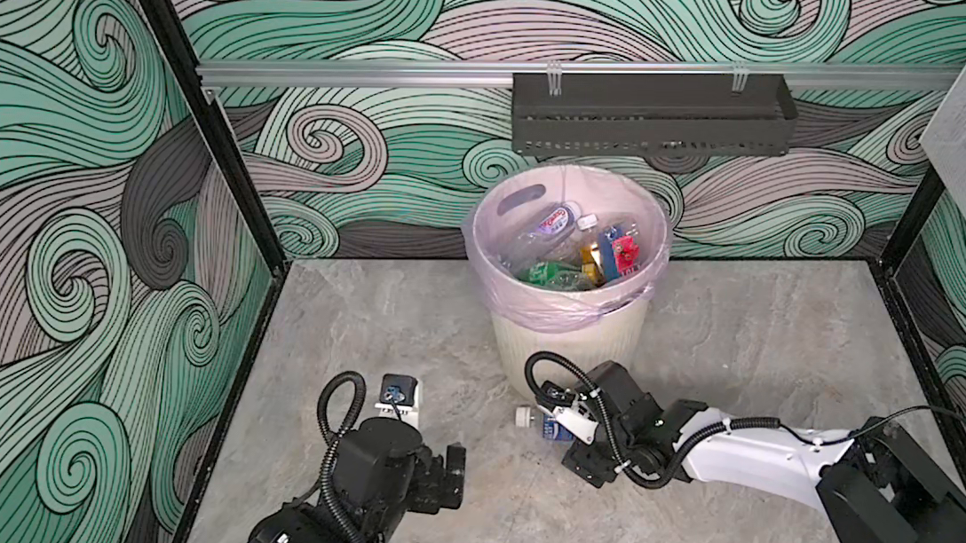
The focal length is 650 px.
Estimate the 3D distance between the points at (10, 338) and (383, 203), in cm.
60.7
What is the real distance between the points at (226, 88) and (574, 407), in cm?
73.5
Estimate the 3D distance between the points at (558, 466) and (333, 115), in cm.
66.2
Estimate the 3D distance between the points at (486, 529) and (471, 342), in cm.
33.2
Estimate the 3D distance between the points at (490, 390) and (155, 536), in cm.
51.6
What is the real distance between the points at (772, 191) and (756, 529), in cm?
59.6
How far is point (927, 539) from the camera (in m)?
0.490
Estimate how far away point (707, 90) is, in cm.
96.6
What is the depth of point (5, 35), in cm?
66.2
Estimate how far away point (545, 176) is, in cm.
95.0
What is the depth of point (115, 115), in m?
0.833
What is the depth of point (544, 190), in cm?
97.1
